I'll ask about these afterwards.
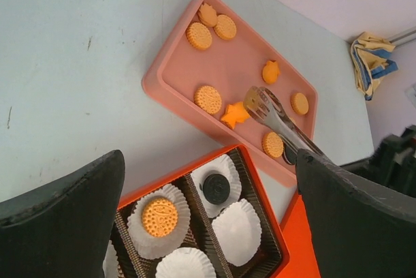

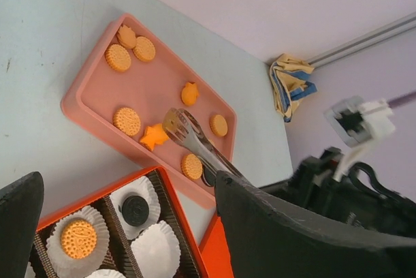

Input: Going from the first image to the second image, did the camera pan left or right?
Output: right
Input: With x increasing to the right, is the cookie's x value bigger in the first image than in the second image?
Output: yes
